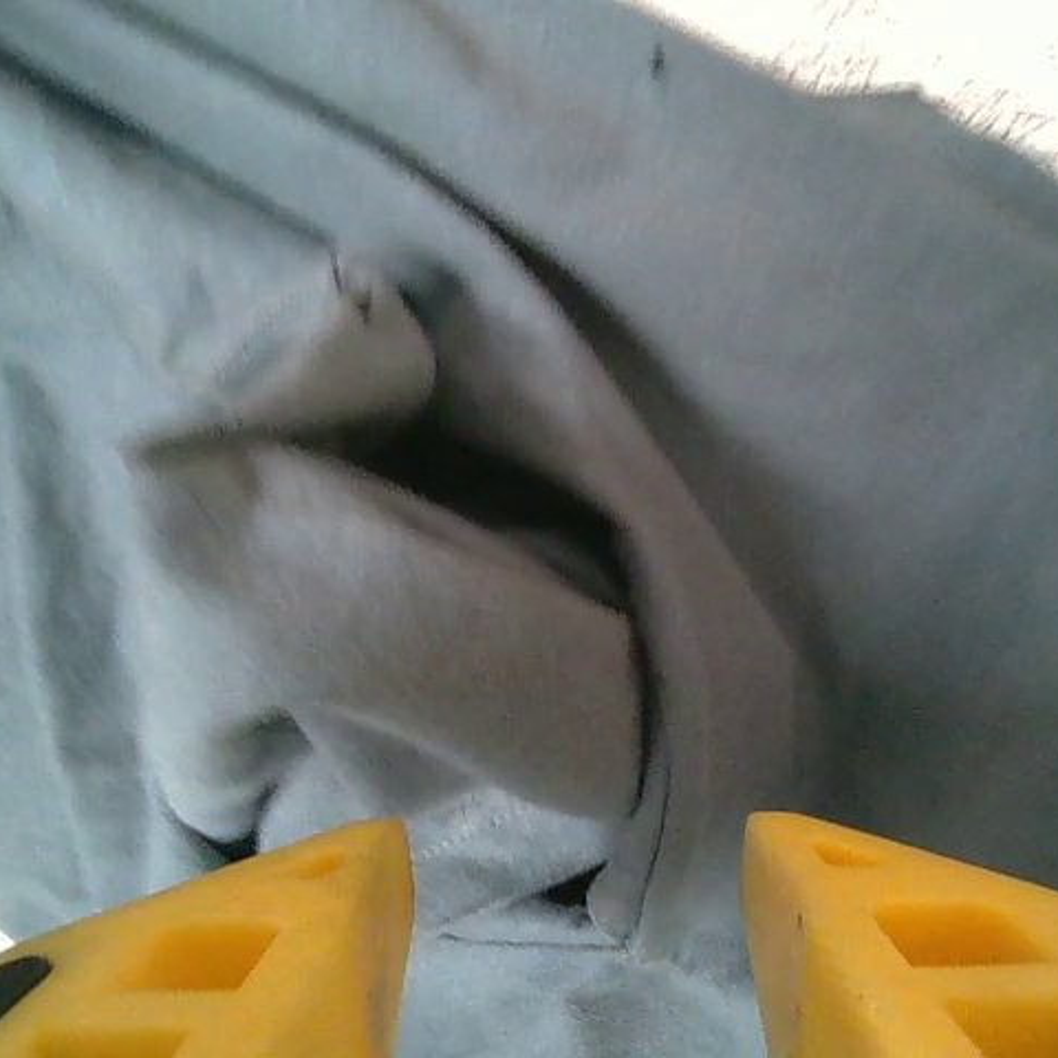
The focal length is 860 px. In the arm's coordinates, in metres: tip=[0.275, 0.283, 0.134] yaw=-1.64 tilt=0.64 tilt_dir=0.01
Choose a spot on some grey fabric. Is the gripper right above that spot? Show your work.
Grey fabric: pixel (488, 424)
Where the gripper would land: (587, 818)
Offset right in the picture ≈ -0.017 m
Offset up in the picture ≈ 0.066 m
Picture right, in the arm's axes = (cos(yaw), sin(yaw)) = (cos(-1.64), sin(-1.64)) = (-0.069, -0.998)
Picture up, in the arm's axes = (-sin(yaw), cos(yaw)) = (0.998, -0.069)
Move = offset right · picture right + offset up · picture up = -0.017 · (-0.069, -0.998) + 0.066 · (0.998, -0.069) = (0.067, 0.012) m
Target = tip + move = (0.275, 0.283) + (0.067, 0.012) = (0.342, 0.295) m
Length of the move = √(0.067² + 0.012²) = 0.068 m
Lined up (within 0.02 m)? 0.068 ≥ 0.02, so no
